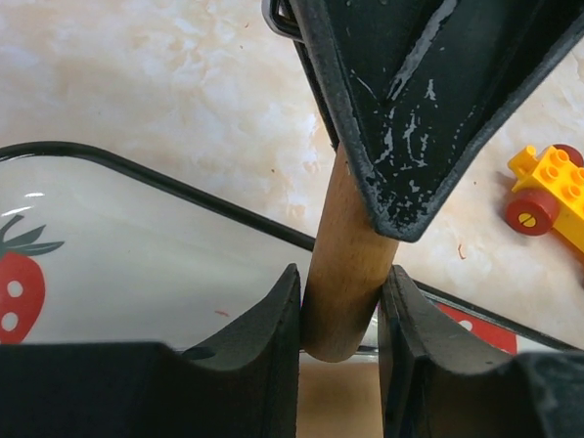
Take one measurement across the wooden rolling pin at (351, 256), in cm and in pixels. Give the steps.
Real size ≈ 2.2 cm
Endpoints: (315, 248), (391, 265)
Size in pixels = sqrt((391 - 315)^2 + (265 - 248)^2) = 78 px
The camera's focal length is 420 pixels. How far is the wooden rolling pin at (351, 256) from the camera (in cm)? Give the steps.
Distance from the camera = focal length * real size / size in pixels = 420 * 2.2 / 78 = 11.8 cm
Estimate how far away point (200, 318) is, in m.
0.174
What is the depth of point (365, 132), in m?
0.085
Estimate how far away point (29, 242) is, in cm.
16.6
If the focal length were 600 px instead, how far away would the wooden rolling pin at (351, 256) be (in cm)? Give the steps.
Distance from the camera = focal length * real size / size in pixels = 600 * 2.2 / 78 = 16.9 cm
